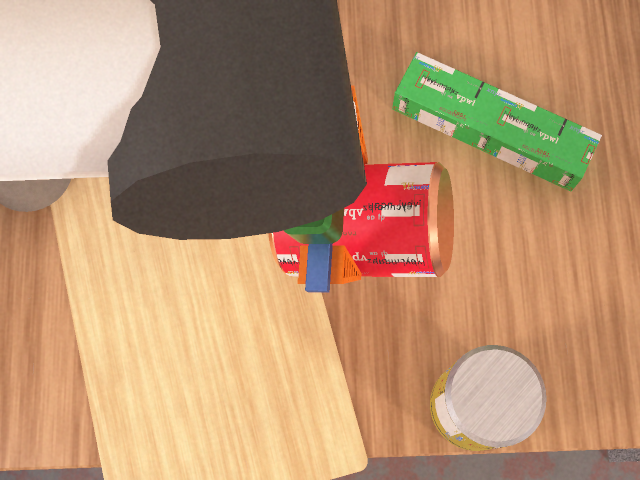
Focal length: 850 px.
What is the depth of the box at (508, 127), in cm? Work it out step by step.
Real size ≈ 18.0 cm
Opposite edges: (402, 78), (588, 164)
Size in the image = √((588 - 402)² + (164 - 78)²) = 205 px
Distance = focal length · real size / size in the image = 850 · 18.0 / 205 = 74.6 cm
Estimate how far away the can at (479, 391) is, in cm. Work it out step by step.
Real size ≈ 7.2 cm
Opposite edges: (453, 365), (525, 437)
Size in the image = √((525 - 453)² + (437 - 365)²) = 102 px
Distance = focal length · real size / size in the image = 850 · 7.2 / 102 = 60.0 cm
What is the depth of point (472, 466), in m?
1.612
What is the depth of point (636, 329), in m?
0.742
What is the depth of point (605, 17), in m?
0.821
